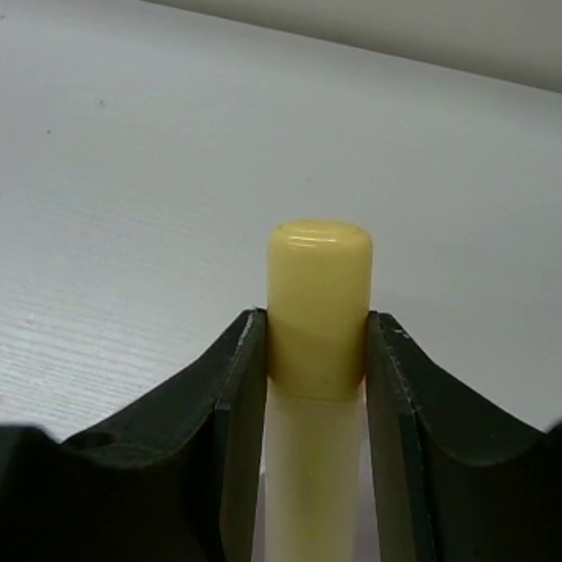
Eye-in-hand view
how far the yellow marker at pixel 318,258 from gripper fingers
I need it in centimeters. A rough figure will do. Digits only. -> 3
